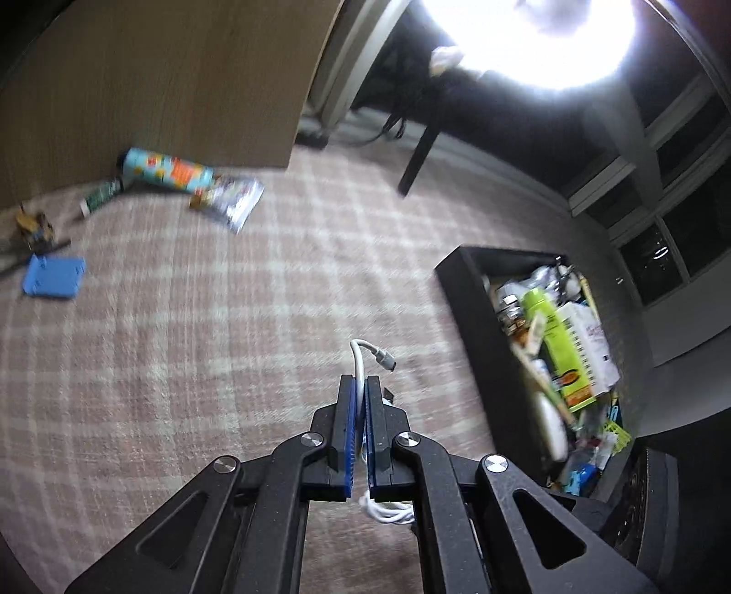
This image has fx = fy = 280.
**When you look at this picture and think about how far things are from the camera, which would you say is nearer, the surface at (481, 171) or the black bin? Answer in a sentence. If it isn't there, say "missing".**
Comparing the surface at (481, 171) and the black bin, the smaller distance from the camera belongs to the black bin.

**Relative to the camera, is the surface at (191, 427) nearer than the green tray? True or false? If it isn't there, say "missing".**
missing

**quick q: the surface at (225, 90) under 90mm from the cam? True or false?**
false

